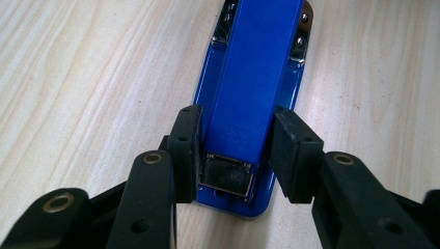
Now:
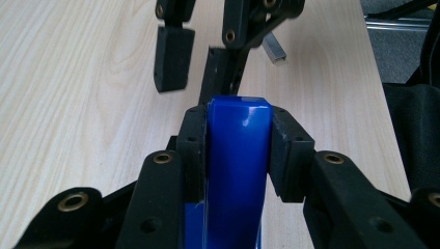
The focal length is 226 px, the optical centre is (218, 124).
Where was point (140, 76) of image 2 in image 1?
out of view
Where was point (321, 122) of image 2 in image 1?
[393, 26]
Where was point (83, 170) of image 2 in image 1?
[93, 16]
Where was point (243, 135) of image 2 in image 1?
moved
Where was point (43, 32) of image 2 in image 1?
out of view
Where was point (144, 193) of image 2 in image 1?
on the gripper
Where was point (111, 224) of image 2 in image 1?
on the gripper
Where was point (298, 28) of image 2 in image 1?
out of view
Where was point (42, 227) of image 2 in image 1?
on the gripper
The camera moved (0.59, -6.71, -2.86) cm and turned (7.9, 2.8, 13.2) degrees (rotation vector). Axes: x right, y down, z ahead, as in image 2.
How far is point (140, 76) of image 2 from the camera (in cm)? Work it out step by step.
Match in image 1: out of view, so can't triangulate
Estimated depth ≈ 21.9 cm
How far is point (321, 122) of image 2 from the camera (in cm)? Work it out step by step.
Match in image 1: (393, 26)
Lens distortion: small
With the camera's turn undone = (393, 26) rotated by (-7.9, -2.8, -13.2) degrees = (346, 31)
Shift in y = 31 − 122 = -91 px
Pixels from centre = 31 − 124 = -93 px
Depth = (focal length × move down − pixels from centre × move ahead) ÷ shift = (226 × (-6.71) − (-93) × (-2.86)) ÷ (-91) = (-1516.46 − 265.98) ÷ (-91) = -1782.44 ÷ (-91) = 19.6 cm
